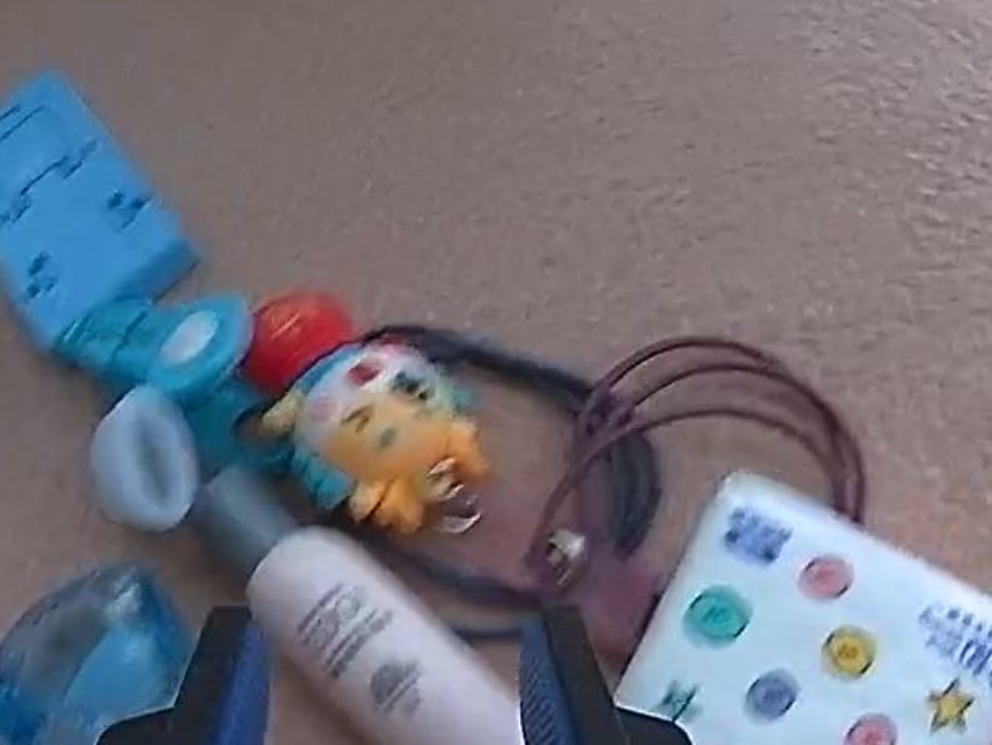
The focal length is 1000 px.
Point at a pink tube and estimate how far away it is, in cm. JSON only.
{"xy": [387, 677], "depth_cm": 14.4}
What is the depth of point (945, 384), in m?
0.16
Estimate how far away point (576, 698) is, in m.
0.10
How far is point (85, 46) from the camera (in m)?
0.23
